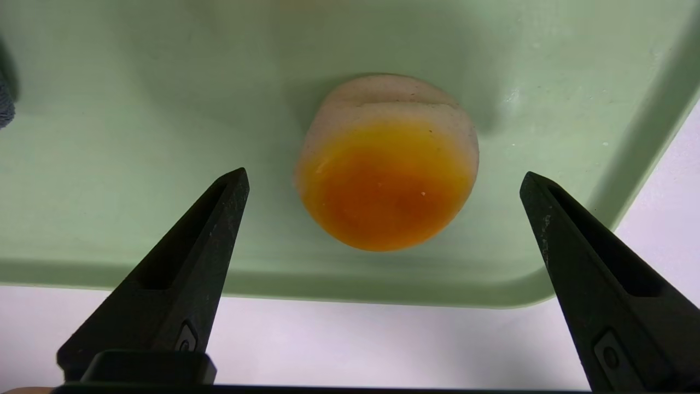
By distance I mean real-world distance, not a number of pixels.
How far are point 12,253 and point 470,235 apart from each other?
0.235 metres

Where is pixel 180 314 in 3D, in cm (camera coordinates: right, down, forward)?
(-3.5, 2.3, 7.1)

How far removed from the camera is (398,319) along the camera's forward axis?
212 mm

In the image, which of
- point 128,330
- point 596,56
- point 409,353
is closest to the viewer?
point 128,330

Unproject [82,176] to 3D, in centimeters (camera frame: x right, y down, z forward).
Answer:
(-11.9, -1.0, 15.5)

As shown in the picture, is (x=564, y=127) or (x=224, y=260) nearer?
(x=224, y=260)

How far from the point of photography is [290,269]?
18.7cm

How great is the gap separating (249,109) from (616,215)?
0.161 metres

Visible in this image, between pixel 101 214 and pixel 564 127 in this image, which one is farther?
pixel 101 214

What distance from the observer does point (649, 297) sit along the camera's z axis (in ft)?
0.231

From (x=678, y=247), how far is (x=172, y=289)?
0.223 metres

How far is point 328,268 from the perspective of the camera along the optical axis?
18.6 cm

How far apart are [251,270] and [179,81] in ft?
0.326

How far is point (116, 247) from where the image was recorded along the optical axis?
0.179m

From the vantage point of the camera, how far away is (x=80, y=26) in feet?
0.396

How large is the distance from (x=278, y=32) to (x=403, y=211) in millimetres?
74

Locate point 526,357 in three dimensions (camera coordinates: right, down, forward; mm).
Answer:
(115, 104, 232)

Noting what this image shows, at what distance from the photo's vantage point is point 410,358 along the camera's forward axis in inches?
9.24

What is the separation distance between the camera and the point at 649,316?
0.219 feet

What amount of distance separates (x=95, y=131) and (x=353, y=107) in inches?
4.36

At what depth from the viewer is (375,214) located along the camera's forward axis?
0.113 m

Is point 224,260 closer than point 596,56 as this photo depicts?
Yes

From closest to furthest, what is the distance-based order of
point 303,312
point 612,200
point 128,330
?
point 128,330, point 612,200, point 303,312
